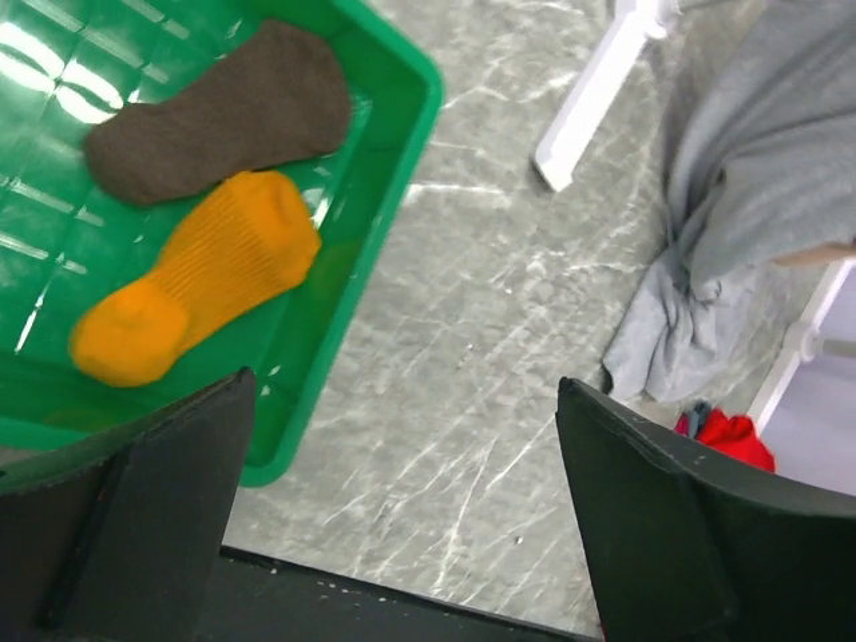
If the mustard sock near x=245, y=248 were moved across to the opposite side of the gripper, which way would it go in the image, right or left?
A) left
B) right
B) right
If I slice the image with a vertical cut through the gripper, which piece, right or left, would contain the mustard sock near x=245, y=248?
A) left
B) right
A) left
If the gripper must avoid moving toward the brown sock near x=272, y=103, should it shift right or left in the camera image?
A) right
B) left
A) right
